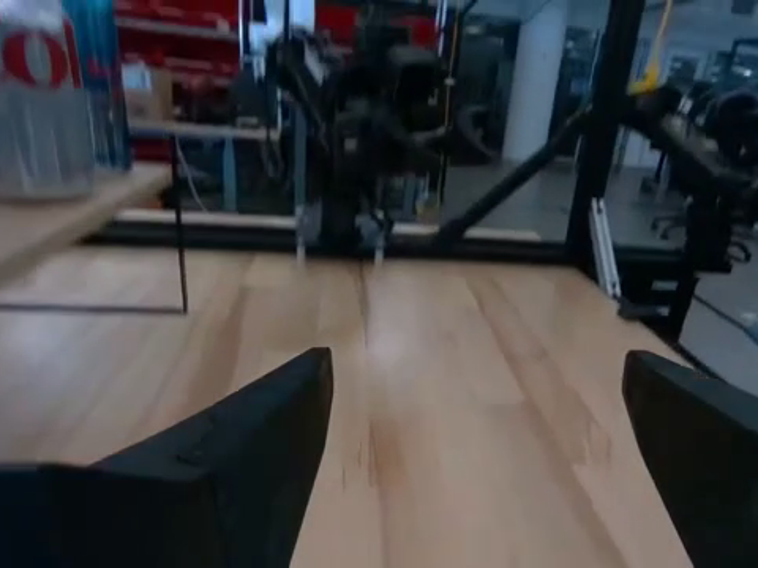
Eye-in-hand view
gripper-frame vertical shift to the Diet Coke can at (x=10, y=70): Up 7.4 cm.
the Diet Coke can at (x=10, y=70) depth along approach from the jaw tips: 20.8 cm.
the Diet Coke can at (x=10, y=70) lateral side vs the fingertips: Left.
